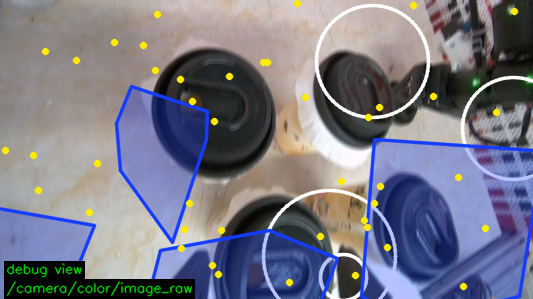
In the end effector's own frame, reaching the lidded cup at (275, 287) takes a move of 0.1 centimeters to the right, 6.3 centimeters down and 2.8 centimeters forward.
